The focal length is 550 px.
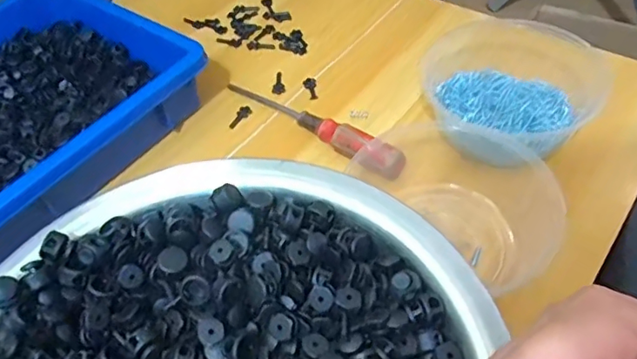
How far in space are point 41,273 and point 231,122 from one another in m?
0.246

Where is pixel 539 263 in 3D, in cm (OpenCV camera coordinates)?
(14.3, 5.4, 35.5)

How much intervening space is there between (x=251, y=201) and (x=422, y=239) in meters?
0.110

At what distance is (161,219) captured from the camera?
1.071 ft

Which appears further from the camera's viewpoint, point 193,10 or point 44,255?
point 193,10

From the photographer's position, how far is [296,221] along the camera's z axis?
320 mm

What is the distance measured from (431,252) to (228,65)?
35.0cm

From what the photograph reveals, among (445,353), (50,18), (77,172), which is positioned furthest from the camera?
(50,18)

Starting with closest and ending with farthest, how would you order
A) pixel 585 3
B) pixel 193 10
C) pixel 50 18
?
pixel 50 18 < pixel 193 10 < pixel 585 3

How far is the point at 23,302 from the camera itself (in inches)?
11.77

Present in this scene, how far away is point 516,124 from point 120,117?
1.100 feet

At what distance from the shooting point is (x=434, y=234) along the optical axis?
0.303 metres

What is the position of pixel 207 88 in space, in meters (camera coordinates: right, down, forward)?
(-0.113, -0.093, 0.559)

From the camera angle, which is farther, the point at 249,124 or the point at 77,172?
the point at 249,124

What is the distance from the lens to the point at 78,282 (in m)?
0.304

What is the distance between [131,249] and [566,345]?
9.56 inches

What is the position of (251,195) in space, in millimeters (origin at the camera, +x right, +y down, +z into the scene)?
(-42, 10, 347)

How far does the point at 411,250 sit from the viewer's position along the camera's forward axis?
30.5 cm

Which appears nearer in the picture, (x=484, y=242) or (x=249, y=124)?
(x=484, y=242)

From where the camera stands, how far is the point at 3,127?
0.490 meters

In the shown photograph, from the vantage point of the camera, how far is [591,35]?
1.018 metres

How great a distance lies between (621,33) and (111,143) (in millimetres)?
943

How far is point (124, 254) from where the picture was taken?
31.5 cm
